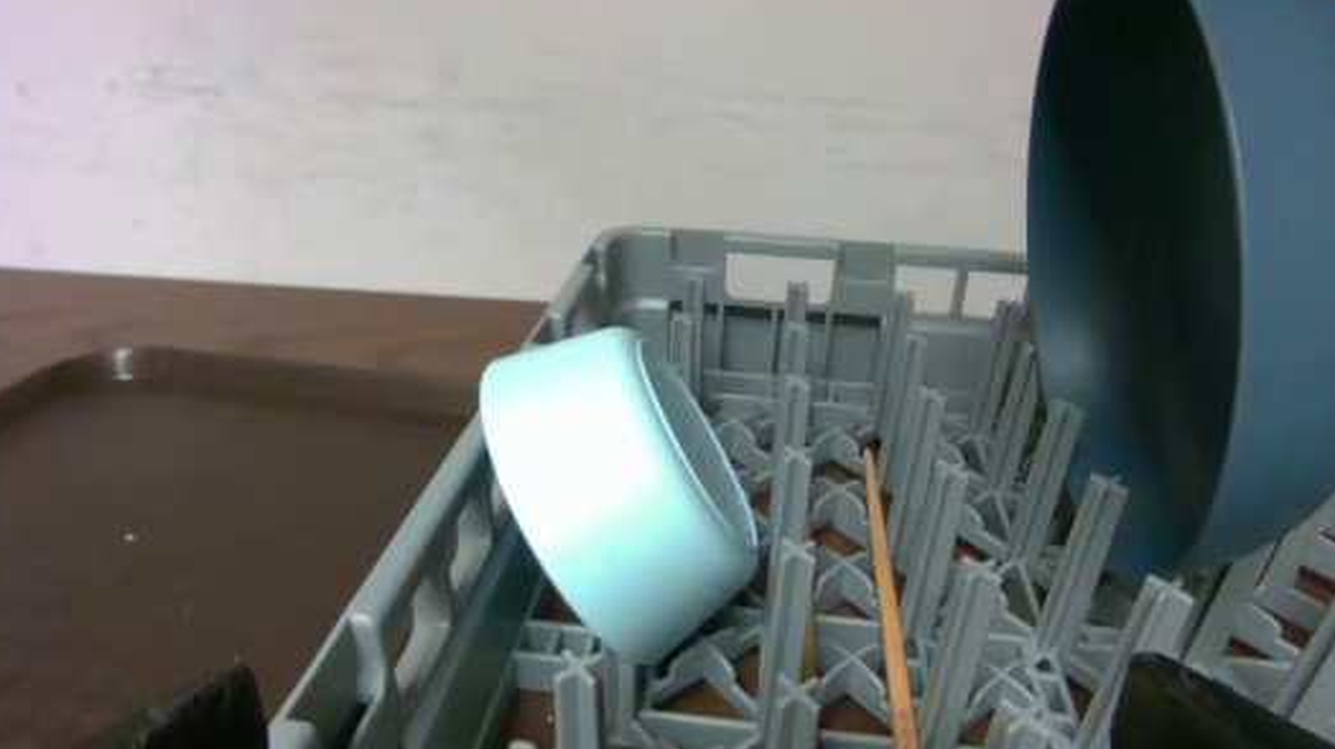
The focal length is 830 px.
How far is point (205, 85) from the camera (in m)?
0.567
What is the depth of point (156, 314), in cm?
58.2
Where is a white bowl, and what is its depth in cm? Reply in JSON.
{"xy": [628, 500], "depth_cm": 23.8}
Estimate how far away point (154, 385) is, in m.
0.488
